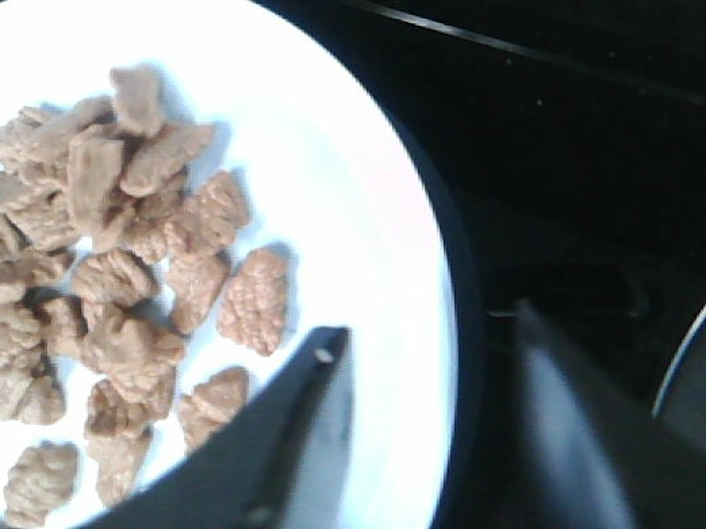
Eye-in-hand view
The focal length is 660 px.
[request] Hey, how wide's the meat in inches? Tell me briefly.
[reply] 0.5 in wide.
[request] Report the depth value at the plate. (Unit: inches) Tell me briefly.
[reply] It's roughly 5.6 in from the lens.
[request] The meat near (111, 273) and the plate near (382, 204): distance in inches? Tell me briefly.
[reply] roughly 3.3 in
[request] What size is the meat along its longest edge in inches? Tell me briefly.
[reply] 0.9 in.
